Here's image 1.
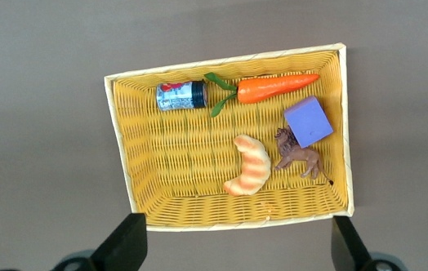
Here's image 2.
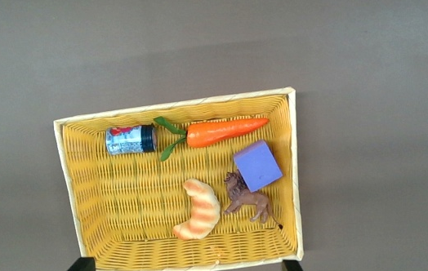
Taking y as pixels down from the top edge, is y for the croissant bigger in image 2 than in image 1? Yes.
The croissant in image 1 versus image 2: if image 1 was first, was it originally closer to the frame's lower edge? No.
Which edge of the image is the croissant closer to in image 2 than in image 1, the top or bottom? Bottom.
